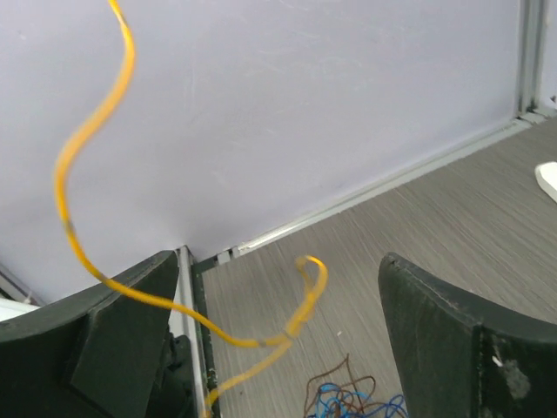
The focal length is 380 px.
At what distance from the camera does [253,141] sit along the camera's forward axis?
645mm

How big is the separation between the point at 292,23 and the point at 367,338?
45.4 centimetres

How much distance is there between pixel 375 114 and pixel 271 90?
0.202 m

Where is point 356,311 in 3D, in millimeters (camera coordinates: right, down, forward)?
(102, 133, 488)

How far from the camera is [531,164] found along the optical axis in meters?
0.588

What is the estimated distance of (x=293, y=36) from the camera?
1.869ft

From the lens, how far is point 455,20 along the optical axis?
2.038 feet

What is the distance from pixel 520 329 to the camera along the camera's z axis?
2.76 inches

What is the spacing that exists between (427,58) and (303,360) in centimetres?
53.4

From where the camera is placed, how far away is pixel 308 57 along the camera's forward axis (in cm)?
59.2

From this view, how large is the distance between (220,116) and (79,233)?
320mm

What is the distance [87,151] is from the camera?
0.581 metres

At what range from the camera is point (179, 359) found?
51.3cm

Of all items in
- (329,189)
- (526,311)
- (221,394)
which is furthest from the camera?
(329,189)

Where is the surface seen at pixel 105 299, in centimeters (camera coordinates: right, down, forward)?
(-4.3, 2.3, 9.4)

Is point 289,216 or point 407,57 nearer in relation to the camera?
point 407,57

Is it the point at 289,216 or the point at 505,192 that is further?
the point at 289,216
